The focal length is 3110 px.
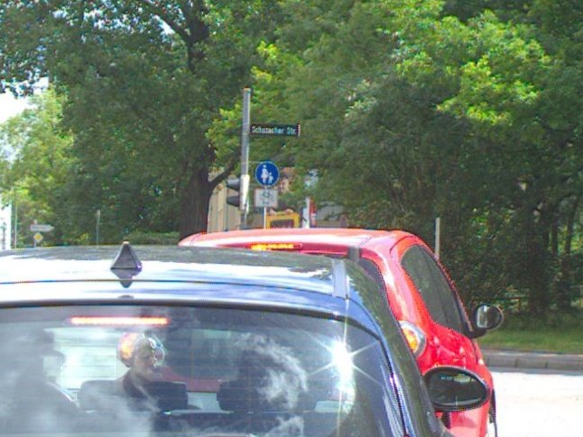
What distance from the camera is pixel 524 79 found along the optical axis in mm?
48927

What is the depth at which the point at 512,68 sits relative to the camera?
49.6m

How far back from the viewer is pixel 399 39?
5584cm

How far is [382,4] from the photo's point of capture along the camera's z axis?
59765 mm
